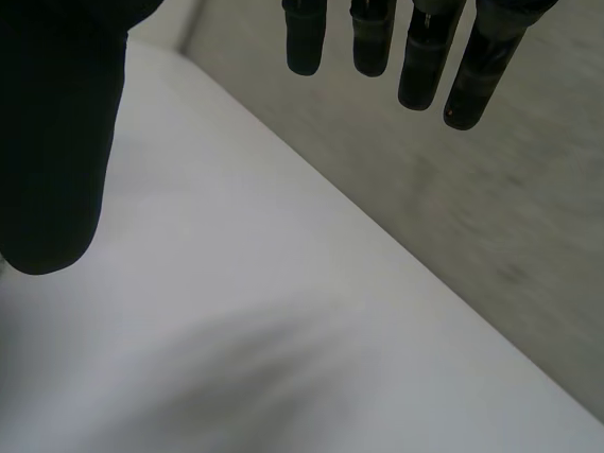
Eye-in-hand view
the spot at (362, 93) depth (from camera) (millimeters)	656
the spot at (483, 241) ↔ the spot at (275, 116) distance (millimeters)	415
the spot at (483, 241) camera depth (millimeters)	569
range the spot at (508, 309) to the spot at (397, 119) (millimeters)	307
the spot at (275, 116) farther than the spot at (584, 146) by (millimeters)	266
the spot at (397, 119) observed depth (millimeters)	626
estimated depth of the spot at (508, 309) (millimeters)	557
